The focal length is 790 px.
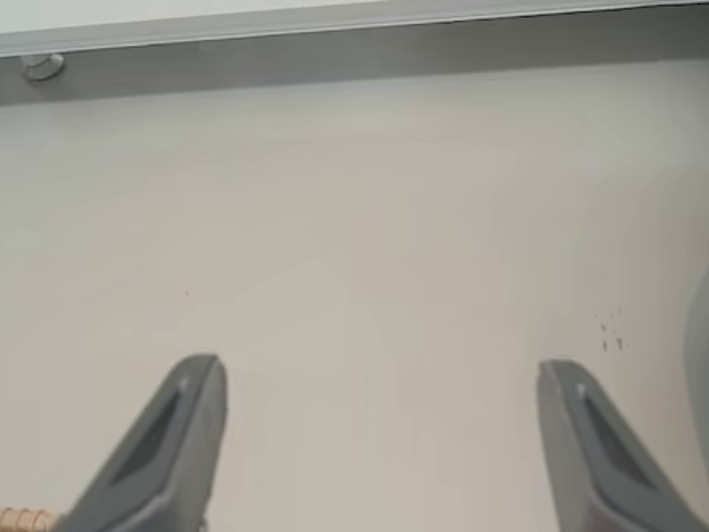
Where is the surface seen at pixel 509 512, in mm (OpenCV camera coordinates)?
(81, 130, 406)

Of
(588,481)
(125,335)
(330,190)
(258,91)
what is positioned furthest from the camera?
(258,91)

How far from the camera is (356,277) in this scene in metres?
0.522

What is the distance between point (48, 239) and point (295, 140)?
0.200 metres

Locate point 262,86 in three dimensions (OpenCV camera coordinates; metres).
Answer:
(-0.077, -0.149, 0.664)

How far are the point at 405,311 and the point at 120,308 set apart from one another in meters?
0.194

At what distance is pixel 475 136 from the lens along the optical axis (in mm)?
592

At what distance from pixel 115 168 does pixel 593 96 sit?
0.374 meters

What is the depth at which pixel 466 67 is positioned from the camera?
25.43 inches

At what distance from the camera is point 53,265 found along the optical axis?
0.564 metres

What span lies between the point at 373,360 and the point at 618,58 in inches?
13.10

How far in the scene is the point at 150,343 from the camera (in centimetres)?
50.8

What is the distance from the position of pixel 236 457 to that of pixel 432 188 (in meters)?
0.237

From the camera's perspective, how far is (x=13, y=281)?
560 mm

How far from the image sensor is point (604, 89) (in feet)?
1.988

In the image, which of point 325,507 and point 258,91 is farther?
point 258,91

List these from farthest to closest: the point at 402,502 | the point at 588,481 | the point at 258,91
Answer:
the point at 258,91 > the point at 402,502 > the point at 588,481

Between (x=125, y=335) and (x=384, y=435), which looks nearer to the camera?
(x=384, y=435)

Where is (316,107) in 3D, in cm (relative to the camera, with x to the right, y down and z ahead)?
(-3.1, -12.6, 63.9)

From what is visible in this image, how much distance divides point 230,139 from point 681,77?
349mm

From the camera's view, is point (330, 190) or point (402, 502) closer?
point (402, 502)

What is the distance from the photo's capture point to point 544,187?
551 millimetres

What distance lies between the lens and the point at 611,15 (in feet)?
2.189
